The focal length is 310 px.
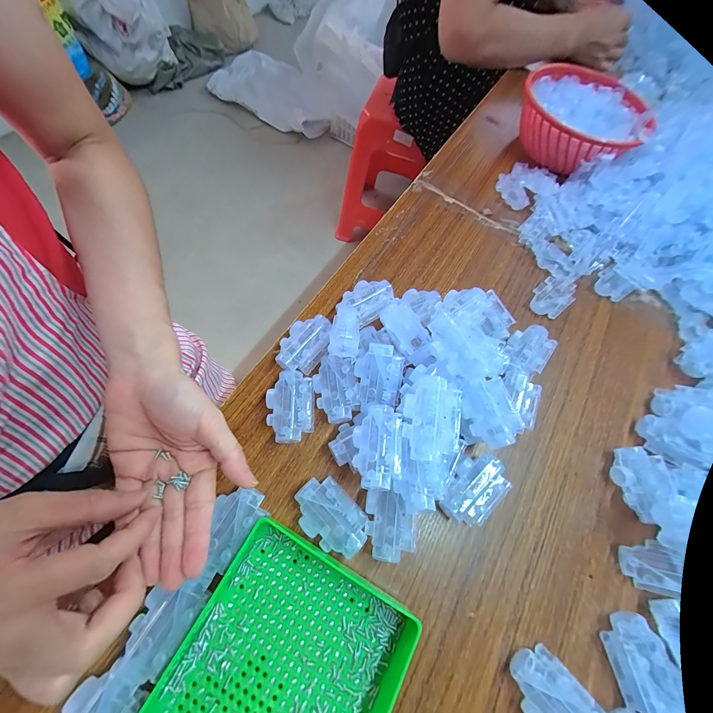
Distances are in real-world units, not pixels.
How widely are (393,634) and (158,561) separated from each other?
188 millimetres

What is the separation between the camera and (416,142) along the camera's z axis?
83.9cm

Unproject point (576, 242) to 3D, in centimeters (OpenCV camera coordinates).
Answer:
(31.7, -16.3, 44.1)

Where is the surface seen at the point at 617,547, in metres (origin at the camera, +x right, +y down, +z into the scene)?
(0.249, 0.181, 0.292)

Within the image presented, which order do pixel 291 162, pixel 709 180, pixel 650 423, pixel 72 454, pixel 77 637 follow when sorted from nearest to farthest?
pixel 77 637, pixel 72 454, pixel 650 423, pixel 709 180, pixel 291 162

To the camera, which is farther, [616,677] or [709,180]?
[709,180]

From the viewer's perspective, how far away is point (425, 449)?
9.48 inches

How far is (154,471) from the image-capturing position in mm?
229

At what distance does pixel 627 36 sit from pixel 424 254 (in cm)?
68.0

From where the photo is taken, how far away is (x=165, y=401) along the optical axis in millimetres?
221

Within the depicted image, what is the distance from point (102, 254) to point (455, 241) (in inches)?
15.52

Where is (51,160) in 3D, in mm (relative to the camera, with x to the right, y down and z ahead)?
(-253, -163, 255)

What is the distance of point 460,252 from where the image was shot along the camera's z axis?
0.420 m

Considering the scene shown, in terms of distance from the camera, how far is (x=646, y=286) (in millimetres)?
404

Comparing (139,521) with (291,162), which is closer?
(139,521)

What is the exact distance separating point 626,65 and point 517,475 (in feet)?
2.930

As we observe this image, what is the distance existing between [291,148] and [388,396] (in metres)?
1.501

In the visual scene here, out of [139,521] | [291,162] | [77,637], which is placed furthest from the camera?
[291,162]

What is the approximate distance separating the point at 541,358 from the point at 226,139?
1.711 m

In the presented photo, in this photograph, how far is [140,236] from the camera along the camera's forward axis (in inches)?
10.44

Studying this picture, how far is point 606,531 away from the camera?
0.300 m

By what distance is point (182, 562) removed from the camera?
0.205 m

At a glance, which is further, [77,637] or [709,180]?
[709,180]
